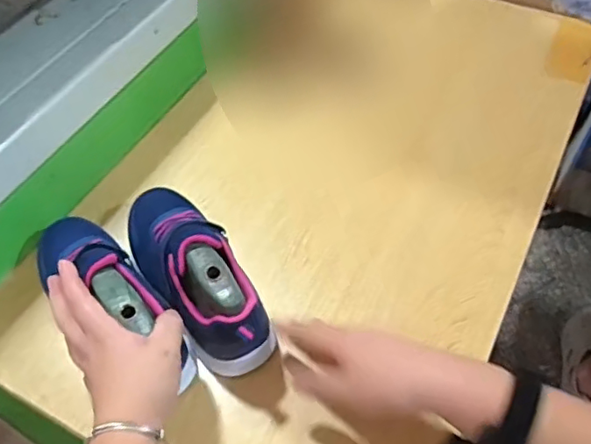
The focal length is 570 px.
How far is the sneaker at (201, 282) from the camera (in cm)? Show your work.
Opposite edges: (143, 192), (259, 366)
Real span across the view ~ 19.8 cm
Apparent span = sqrt((259 - 143)**2 + (366 - 192)**2) = 209 px
Depth = focal length * real span / apparent span = 570 * 19.8 / 209 = 54.0 cm
